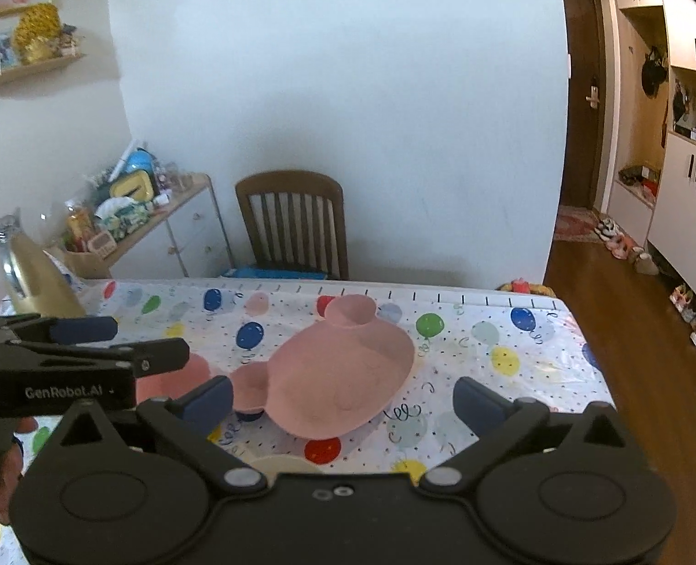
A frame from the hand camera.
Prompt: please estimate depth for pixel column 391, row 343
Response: approximately 42.6 centimetres

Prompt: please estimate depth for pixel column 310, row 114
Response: approximately 102.7 centimetres

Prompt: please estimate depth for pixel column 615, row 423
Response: approximately 6.2 centimetres

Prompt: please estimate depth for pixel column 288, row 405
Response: approximately 37.0 centimetres

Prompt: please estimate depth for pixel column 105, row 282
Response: approximately 64.9 centimetres

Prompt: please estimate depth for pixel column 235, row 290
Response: approximately 57.7 centimetres

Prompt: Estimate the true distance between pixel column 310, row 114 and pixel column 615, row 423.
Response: approximately 115.0 centimetres

